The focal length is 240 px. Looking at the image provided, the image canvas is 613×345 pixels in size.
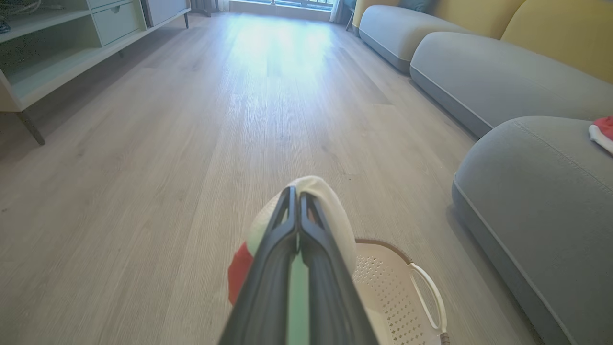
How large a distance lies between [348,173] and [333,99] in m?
0.624

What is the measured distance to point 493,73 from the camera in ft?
3.337

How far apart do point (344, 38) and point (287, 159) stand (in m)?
2.262

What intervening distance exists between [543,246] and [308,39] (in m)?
2.431

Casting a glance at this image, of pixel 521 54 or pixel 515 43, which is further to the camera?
pixel 515 43

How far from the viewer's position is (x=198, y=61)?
1568 millimetres

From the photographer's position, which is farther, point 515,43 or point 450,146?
point 515,43

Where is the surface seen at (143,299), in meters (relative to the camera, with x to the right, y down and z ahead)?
(-0.339, 0.286, 0.483)

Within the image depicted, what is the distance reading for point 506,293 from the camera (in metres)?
0.559

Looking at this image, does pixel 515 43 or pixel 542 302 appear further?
pixel 515 43

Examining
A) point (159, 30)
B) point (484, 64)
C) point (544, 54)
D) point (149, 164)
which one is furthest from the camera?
point (159, 30)

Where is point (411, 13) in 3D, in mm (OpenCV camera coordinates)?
(934, -1308, 1975)

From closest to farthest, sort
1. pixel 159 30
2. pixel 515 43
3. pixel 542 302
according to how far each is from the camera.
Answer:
pixel 542 302
pixel 515 43
pixel 159 30

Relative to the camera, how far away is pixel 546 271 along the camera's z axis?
0.431m

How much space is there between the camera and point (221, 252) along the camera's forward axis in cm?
58.1

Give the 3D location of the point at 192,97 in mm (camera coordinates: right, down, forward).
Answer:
(-560, -337, 1171)

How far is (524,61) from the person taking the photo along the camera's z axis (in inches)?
40.01

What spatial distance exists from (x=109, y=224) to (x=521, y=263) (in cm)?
99.6

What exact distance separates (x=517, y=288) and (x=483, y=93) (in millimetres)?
906

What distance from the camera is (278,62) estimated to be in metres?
1.730

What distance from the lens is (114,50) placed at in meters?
1.094

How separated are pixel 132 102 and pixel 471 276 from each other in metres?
1.457

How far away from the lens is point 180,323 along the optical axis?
45.7cm
